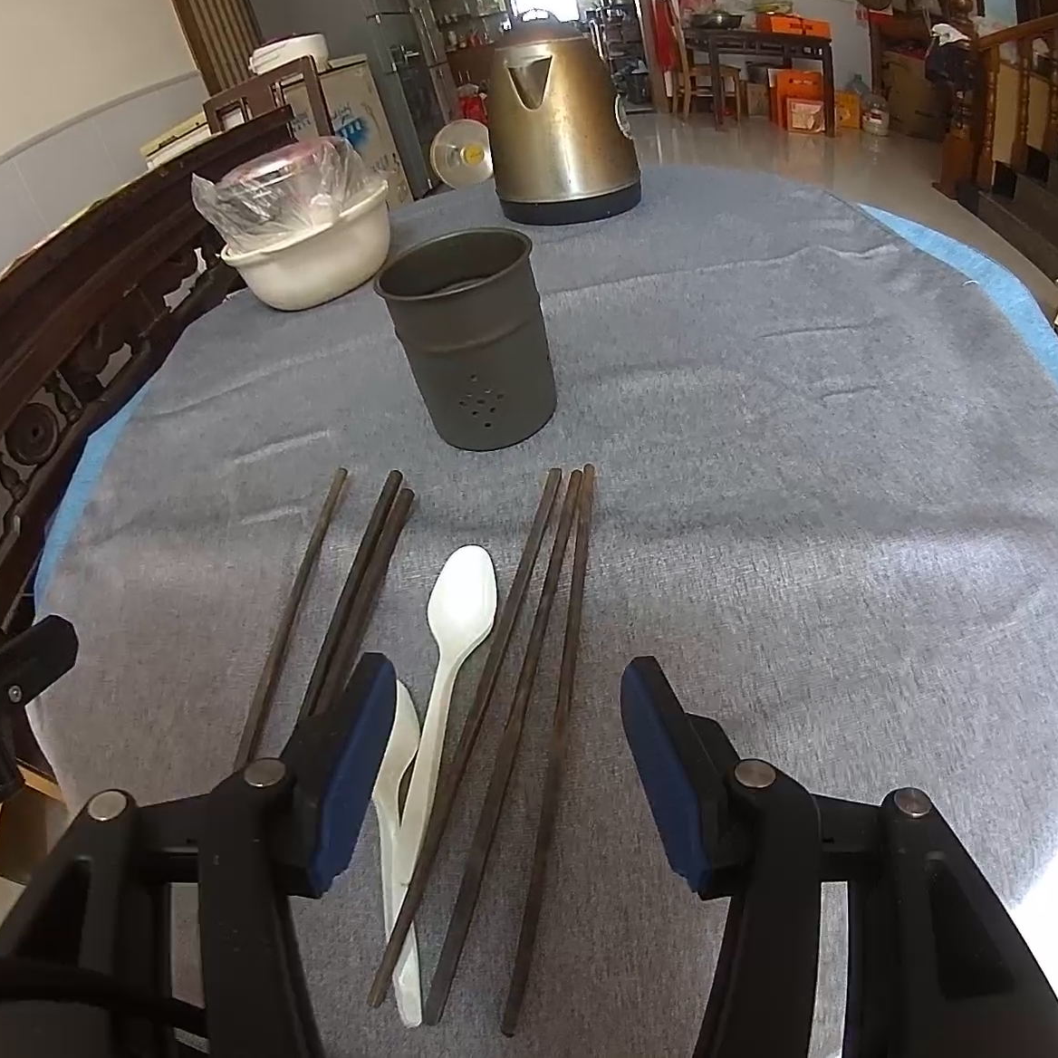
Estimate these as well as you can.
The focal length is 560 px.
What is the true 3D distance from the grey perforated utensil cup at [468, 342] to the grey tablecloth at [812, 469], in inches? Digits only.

7

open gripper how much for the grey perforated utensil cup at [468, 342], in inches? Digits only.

3

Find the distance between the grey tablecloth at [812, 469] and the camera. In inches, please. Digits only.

10

